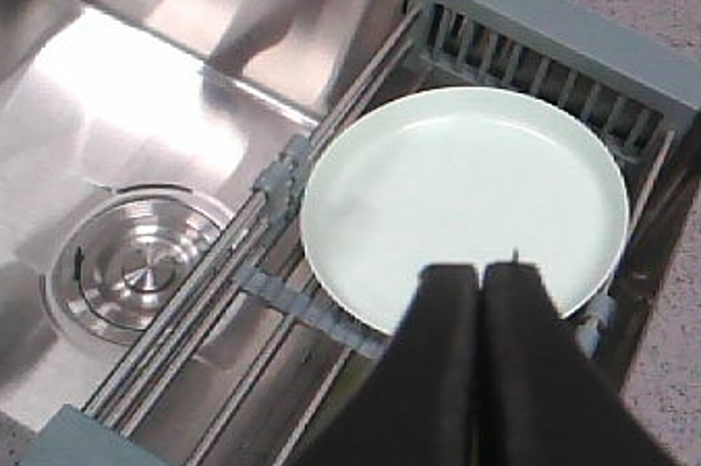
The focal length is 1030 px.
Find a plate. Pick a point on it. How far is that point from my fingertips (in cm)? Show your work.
Where the fingertips would meet: pixel (486, 339), depth: about 12.0 cm
Plate: pixel (459, 175), depth: about 60.7 cm
Forward = object depth - fingertip depth = 60.7 - 12.0 = 48.7 cm
Right of the fingertips: about -1.6 cm
Down from the fingertips: about 2.4 cm
Total distance = sqrt(forward^2 + right^2 + down^2) = sqrt(48.7^2 + (-1.6)^2 + 2.4^2) = 48.8 cm
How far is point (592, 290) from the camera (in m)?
0.523
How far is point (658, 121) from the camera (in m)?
0.624
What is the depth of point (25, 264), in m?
0.683
